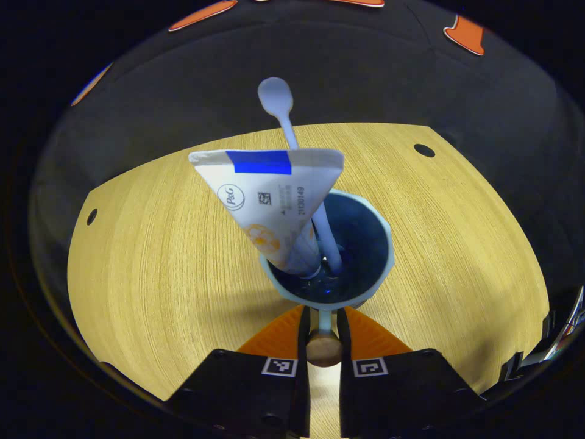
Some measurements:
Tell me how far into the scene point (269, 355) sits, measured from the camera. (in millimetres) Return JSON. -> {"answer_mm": 69}
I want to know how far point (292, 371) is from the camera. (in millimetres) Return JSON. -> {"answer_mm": 55}
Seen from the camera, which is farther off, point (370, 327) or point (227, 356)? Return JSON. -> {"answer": "point (370, 327)"}
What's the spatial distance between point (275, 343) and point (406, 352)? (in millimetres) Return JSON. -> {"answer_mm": 65}
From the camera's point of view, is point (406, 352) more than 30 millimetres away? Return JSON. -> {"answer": true}
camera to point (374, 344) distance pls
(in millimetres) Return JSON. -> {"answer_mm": 71}
